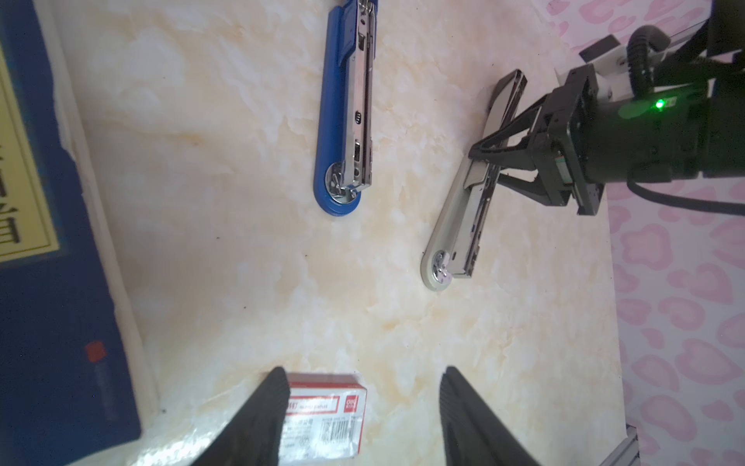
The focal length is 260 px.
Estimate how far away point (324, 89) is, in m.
0.20
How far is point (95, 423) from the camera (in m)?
0.10
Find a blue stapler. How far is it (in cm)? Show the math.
Location: (342, 101)
Edges: (320, 106), (371, 108)
Apparent size = √((371 - 320)² + (108 - 106)²) = 51 px
Real size ≈ 3.8 cm
Depth = focal length × real size / apparent size = 260 × 3.8 / 51 = 19.4 cm
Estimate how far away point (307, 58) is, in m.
0.19
